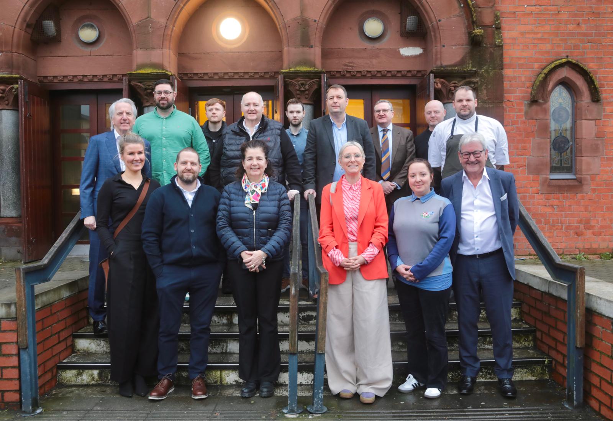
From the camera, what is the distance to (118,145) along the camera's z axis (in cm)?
407

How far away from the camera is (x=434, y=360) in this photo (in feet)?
12.3

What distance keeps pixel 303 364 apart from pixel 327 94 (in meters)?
2.45

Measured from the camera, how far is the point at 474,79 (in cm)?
745

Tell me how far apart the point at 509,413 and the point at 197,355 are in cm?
228

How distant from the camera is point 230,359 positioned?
166 inches

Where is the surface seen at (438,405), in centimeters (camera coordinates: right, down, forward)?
(95, 140, 365)

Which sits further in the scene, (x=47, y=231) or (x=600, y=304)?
(x=47, y=231)

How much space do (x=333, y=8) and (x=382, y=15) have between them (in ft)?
2.80

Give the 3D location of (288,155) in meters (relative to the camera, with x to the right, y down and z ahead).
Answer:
(-0.17, -0.51, 4.70)

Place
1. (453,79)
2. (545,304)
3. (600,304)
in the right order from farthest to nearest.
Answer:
1. (453,79)
2. (545,304)
3. (600,304)

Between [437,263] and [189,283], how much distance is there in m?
1.83

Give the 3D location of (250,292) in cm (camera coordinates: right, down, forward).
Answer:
(-42, 61, 378)

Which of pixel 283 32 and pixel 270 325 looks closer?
pixel 270 325

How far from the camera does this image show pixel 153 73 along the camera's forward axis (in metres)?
7.36

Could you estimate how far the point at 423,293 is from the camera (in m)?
3.72

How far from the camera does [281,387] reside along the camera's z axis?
12.9 ft

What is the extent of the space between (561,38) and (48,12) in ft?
25.9

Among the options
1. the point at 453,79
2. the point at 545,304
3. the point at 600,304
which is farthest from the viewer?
the point at 453,79

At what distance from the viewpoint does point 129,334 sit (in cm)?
385

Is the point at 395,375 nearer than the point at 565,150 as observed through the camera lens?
Yes

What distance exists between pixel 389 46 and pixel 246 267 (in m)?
5.50

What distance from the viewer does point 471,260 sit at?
12.6 feet
